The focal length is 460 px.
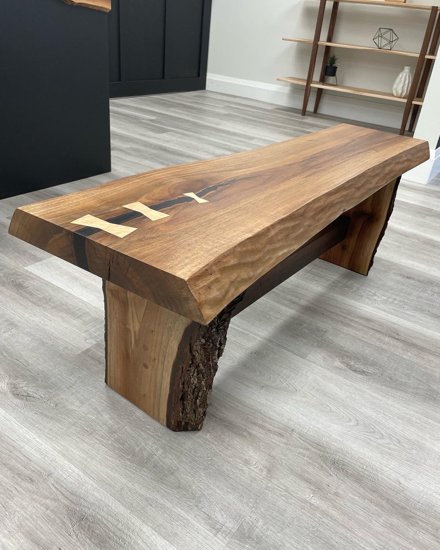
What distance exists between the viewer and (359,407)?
3.71 ft

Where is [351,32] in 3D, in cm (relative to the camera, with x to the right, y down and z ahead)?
(119, -219, 415)

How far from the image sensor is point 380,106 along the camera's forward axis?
4.23 meters

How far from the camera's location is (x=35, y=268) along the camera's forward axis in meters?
1.57

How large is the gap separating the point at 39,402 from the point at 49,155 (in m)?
1.43

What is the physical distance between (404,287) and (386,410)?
688mm

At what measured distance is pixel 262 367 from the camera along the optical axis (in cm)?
123

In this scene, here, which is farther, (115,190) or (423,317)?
(423,317)

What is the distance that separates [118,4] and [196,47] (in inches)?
47.0

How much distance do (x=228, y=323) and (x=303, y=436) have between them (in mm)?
335

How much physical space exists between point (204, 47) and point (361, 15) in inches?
67.0

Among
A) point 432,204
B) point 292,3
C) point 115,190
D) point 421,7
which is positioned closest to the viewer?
point 115,190

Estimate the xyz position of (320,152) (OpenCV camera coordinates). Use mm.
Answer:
(308, -378, 1409)

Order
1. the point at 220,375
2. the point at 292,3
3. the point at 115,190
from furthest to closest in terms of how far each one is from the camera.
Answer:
the point at 292,3 → the point at 220,375 → the point at 115,190

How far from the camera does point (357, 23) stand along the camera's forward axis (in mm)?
4094

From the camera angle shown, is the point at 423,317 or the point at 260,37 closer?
the point at 423,317

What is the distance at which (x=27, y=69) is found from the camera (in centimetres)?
191

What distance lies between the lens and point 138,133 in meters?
3.25

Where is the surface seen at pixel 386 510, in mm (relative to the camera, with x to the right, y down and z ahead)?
(323, 457, 891)

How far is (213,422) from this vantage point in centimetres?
105

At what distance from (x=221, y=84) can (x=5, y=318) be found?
14.8 feet

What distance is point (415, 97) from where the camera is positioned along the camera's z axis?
392 centimetres
